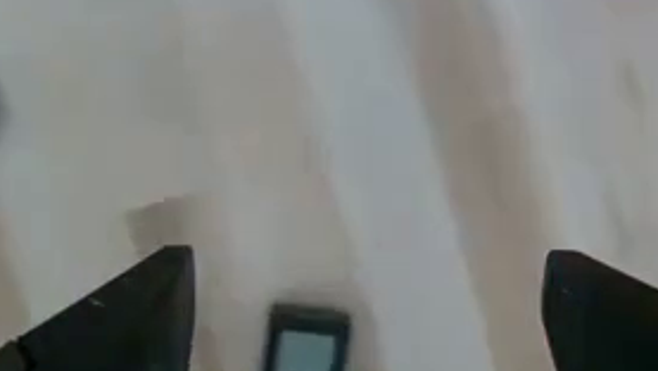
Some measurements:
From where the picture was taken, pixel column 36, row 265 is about 32cm away.
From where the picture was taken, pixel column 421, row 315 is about 33cm away.
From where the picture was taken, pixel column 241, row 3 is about 31cm away.
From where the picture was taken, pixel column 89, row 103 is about 31cm away.
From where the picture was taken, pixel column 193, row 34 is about 31cm away.
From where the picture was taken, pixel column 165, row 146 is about 32cm away.
